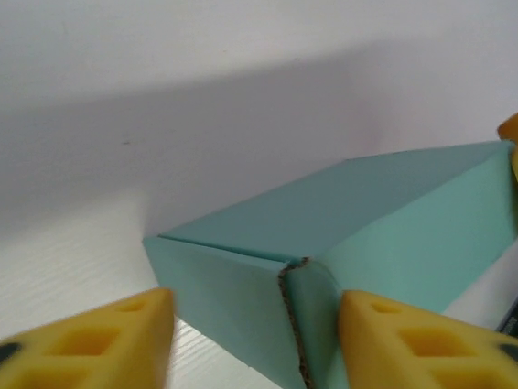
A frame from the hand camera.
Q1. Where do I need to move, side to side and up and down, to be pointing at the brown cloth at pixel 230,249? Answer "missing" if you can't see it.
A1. missing

